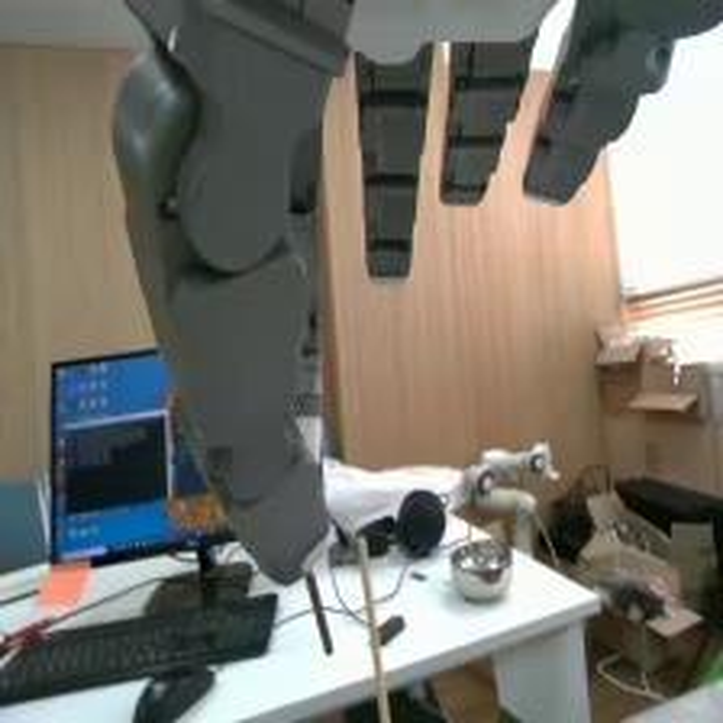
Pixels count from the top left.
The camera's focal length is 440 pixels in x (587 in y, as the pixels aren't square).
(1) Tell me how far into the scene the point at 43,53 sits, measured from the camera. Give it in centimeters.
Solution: 244.8 cm
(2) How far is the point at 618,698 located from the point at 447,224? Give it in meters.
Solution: 2.056 m
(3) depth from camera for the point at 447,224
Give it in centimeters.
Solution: 284.2 cm
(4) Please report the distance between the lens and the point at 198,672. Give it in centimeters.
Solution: 61.0 cm
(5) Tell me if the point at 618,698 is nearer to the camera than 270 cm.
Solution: yep
